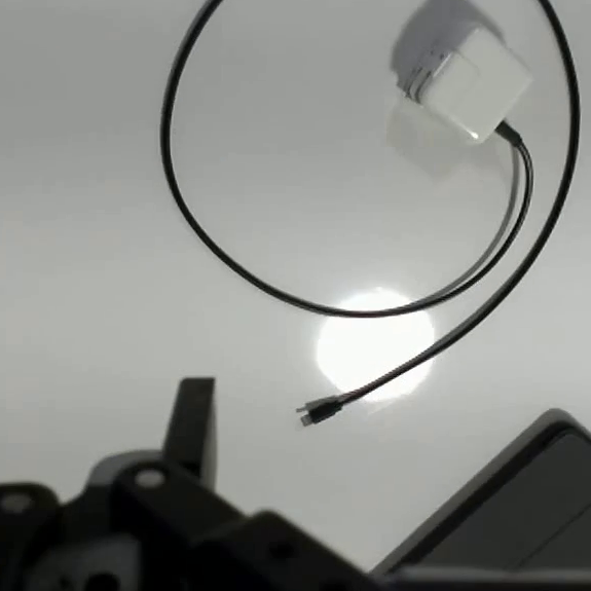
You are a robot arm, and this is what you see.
Is the plug at (x=471, y=79) more than 30 millimetres wide, edge to edge?
=> Yes
Tell me how far it is between the plug at (x=471, y=79) and the connector at (x=329, y=405). Write numbers in words.
=> Two hundred five millimetres
